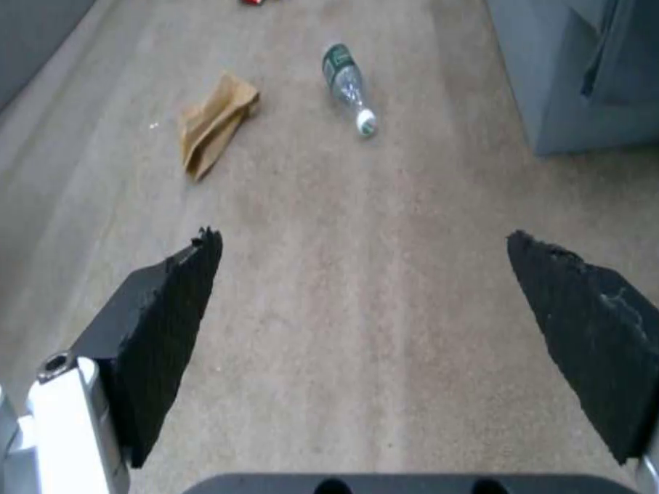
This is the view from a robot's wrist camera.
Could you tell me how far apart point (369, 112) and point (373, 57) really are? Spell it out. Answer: Eighteen centimetres.
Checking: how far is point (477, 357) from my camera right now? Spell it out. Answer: Forty-one centimetres.
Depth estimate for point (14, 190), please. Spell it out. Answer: Seventy-nine centimetres.
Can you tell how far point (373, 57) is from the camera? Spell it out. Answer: Seventy-two centimetres.
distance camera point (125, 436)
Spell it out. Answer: Seven centimetres.
